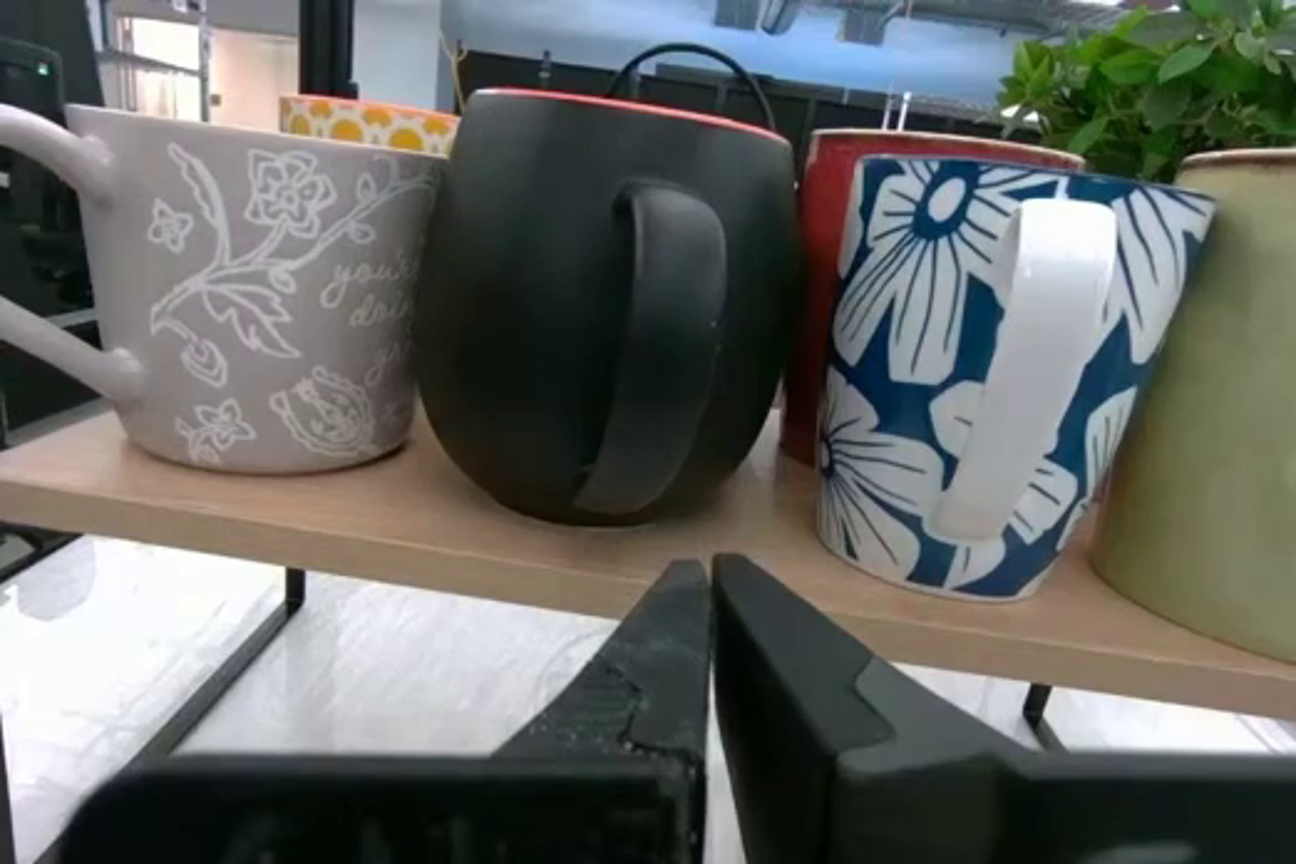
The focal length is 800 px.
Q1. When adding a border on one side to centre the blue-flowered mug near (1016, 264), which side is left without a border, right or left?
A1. left

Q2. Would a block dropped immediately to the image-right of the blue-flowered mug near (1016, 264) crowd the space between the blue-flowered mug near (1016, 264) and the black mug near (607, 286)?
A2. no

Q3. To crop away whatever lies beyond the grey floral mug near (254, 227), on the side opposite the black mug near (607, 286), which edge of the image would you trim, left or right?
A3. left

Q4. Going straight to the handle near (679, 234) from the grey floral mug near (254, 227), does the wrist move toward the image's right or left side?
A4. right

